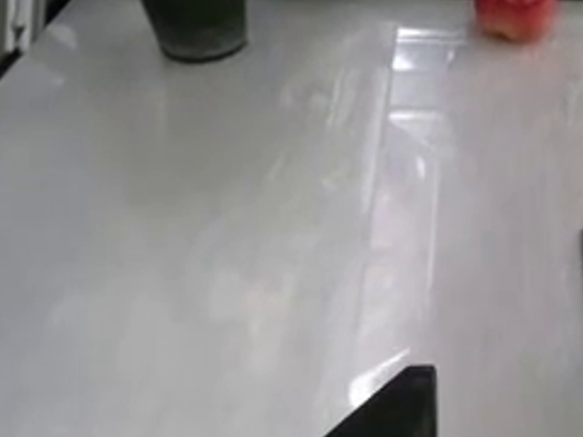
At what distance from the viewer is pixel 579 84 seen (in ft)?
1.760

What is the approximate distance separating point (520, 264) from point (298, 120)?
0.195m

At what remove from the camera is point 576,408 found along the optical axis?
0.330 meters

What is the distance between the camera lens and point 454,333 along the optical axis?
0.376 metres

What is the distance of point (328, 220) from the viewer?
1.497 feet

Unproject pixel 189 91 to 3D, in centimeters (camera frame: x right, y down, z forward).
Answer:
(-6.6, -8.5, 58.3)

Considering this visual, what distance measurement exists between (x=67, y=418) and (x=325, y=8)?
16.00 inches

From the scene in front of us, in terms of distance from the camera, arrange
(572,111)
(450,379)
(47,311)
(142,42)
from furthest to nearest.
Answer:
(142,42), (572,111), (47,311), (450,379)

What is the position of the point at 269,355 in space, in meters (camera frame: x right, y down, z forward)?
(-0.009, 0.064, 0.384)

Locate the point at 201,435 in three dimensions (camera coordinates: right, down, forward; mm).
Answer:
(-37, 93, 355)

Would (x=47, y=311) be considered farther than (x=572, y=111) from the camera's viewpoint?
No

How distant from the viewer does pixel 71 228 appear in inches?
18.85

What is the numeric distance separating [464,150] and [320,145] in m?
0.090

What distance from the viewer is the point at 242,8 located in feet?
1.989

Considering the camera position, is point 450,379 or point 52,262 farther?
point 52,262

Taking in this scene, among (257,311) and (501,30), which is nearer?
(257,311)

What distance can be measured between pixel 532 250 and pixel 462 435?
0.410 feet

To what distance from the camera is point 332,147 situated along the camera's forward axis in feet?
1.676

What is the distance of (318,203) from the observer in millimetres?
470

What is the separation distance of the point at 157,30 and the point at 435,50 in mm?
196

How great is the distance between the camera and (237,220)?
0.466m

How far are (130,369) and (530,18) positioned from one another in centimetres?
37.3

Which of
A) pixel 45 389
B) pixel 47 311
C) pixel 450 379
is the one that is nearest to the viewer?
pixel 450 379
